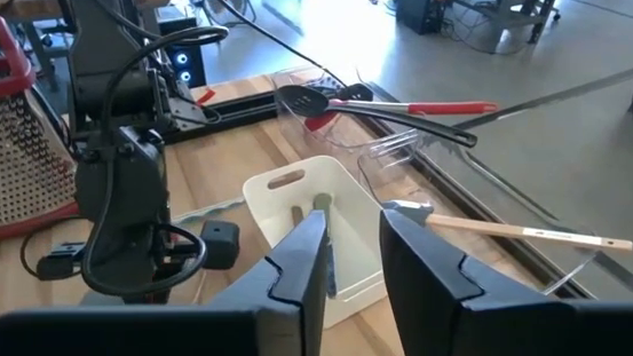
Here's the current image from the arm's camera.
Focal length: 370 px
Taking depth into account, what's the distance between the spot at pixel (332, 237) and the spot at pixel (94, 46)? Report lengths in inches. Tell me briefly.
approx 13.7 in
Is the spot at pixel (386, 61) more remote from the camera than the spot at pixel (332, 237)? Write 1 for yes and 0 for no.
1
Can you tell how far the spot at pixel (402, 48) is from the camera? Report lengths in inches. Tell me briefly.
Close to 122.3 in.
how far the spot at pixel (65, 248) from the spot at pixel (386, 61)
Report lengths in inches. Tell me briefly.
Just about 110.9 in.
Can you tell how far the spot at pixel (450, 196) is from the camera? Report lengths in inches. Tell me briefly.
Close to 22.6 in.
